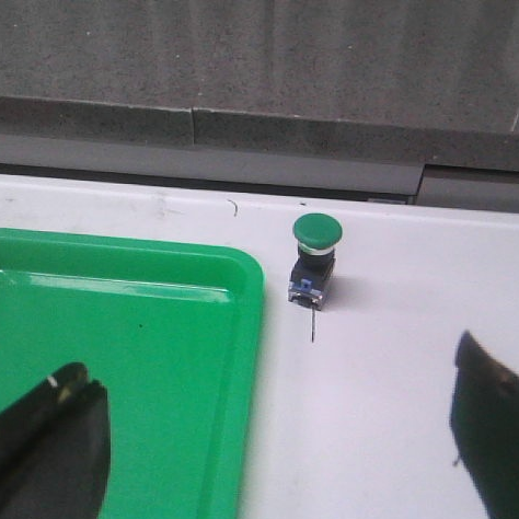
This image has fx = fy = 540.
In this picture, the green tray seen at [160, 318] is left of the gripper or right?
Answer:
Easy: left.
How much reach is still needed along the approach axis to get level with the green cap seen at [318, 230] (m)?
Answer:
Roughly 0.290 metres ahead of the tips.
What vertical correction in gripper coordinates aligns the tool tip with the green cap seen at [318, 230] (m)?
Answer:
It's 0.058 metres down in the gripper's frame.
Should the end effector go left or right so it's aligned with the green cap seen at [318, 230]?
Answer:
Easy: right.
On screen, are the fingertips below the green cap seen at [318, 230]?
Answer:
Yes.
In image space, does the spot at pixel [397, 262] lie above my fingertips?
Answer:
Yes.
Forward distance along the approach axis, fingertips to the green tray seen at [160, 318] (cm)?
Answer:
It's 28.8 centimetres.
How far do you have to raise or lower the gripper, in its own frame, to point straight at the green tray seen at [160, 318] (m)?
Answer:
Go 0.132 metres down.
